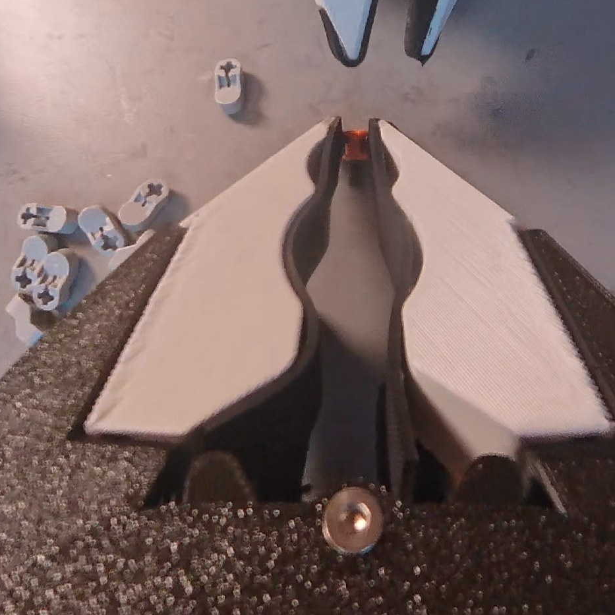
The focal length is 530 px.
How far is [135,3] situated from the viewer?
0.514 ft

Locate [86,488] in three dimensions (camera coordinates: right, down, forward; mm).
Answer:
(-23, 18, 67)

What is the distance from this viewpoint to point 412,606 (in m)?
0.053

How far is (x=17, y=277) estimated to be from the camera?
0.511 ft

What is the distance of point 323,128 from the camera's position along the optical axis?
12.3 centimetres

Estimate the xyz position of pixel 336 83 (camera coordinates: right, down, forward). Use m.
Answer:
(0.009, -0.068, 0.148)

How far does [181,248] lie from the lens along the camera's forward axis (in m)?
0.094

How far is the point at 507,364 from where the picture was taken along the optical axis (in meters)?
0.073

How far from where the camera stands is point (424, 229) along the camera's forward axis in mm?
94

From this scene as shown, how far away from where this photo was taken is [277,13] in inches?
5.91

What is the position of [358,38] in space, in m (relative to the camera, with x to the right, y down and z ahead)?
(0.012, -0.066, 0.117)

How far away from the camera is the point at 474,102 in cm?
14.2
